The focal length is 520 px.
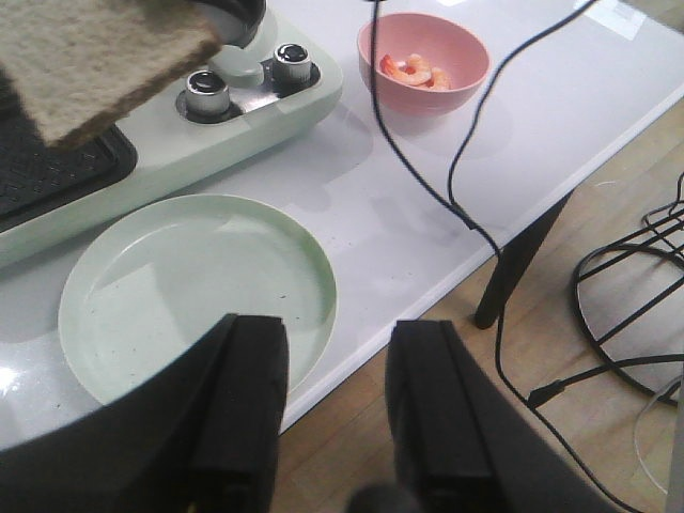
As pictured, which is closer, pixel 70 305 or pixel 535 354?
pixel 70 305

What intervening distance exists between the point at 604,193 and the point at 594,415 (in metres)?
0.753

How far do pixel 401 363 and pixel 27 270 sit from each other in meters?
0.366

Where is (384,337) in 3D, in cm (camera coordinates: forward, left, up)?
(38.5, -3.0, -7.7)

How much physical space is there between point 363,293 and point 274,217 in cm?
9.3

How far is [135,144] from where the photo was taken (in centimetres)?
38.8

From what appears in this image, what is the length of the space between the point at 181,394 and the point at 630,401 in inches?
54.76

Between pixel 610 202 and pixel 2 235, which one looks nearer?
pixel 2 235

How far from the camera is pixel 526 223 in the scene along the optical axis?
475 millimetres

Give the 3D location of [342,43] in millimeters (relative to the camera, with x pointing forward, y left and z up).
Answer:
(614, 1, 221)

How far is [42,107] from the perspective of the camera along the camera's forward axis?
25.9 cm

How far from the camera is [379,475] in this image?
3.481 feet

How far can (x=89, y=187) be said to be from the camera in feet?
1.183

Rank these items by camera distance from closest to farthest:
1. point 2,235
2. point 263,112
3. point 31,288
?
point 2,235
point 31,288
point 263,112

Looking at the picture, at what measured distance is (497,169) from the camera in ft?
1.690

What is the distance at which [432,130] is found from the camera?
53.8 centimetres

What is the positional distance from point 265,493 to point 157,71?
230mm

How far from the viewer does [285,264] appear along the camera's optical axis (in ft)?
1.332

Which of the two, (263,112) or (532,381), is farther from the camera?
(532,381)

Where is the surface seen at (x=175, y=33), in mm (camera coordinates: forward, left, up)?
(263, 83, 99)

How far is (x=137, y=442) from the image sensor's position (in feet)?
0.225

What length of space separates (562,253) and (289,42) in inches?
48.14

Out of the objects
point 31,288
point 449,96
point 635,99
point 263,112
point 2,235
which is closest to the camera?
point 2,235
